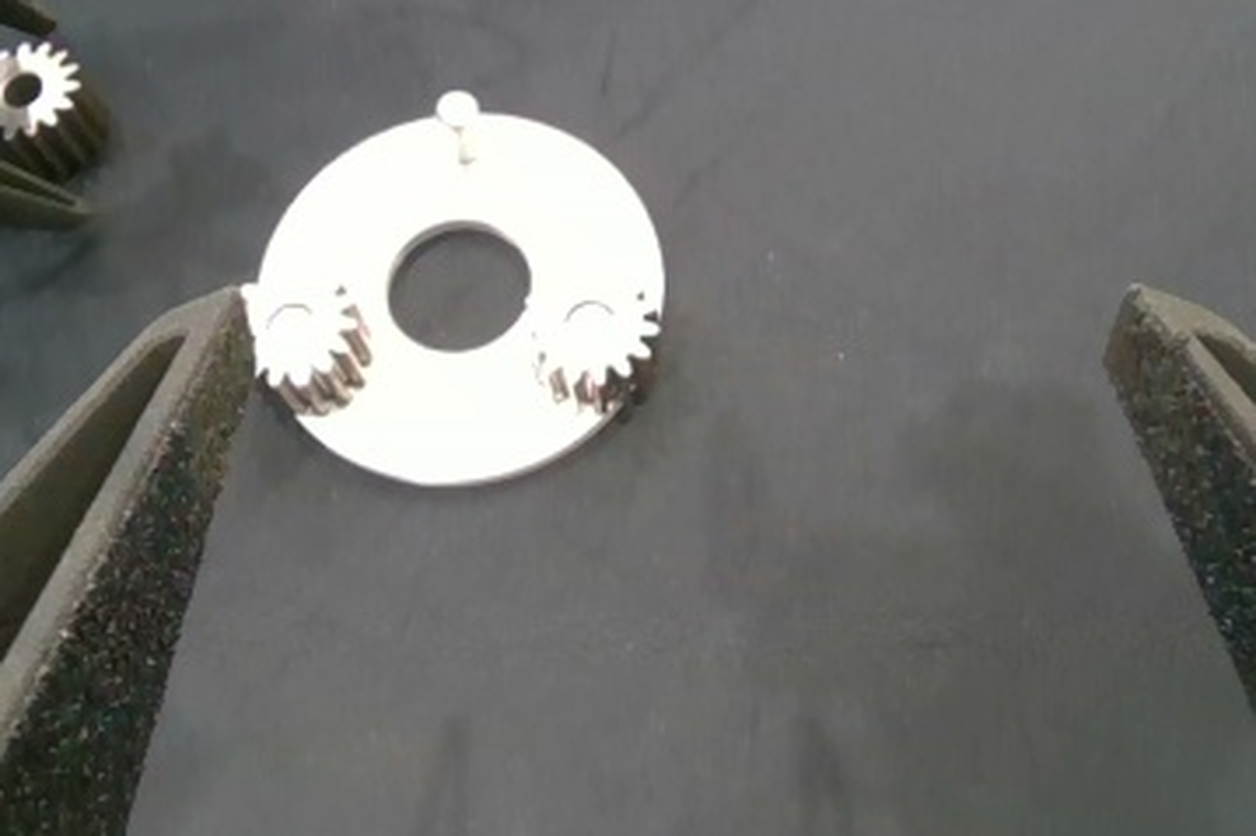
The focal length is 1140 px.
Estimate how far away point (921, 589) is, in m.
0.343
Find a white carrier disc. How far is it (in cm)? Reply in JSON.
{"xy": [456, 411], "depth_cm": 36.7}
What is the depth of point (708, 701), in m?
0.334
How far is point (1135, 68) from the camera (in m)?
0.411
